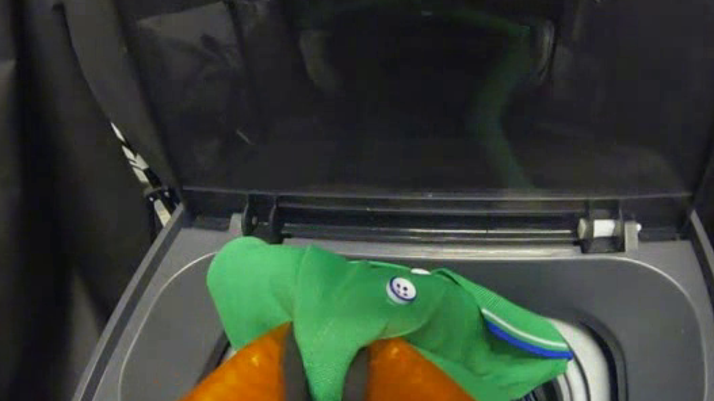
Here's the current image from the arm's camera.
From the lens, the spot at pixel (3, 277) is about 59.5 centimeters away.
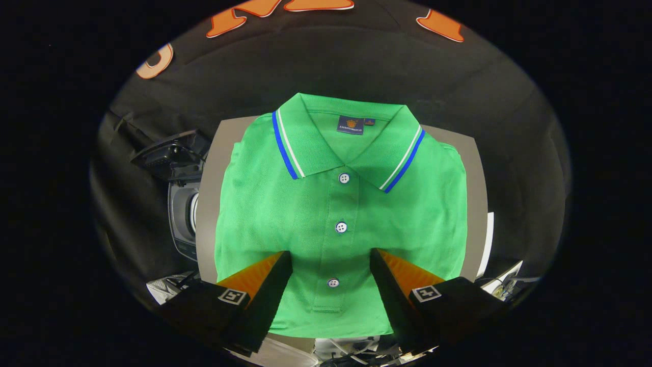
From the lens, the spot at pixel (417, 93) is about 45.3 centimeters away.
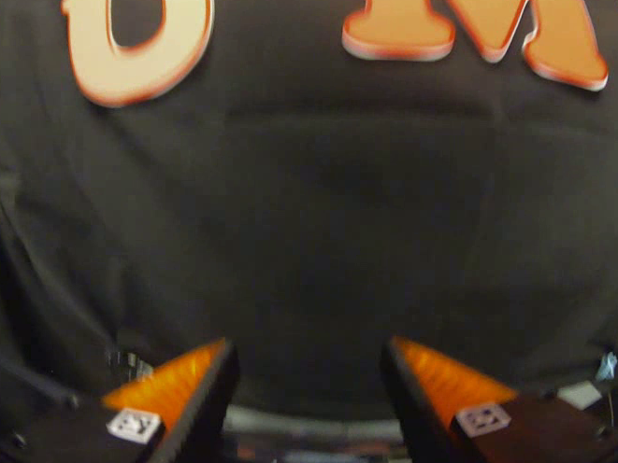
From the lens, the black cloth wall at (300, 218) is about 39.6 centimeters away.
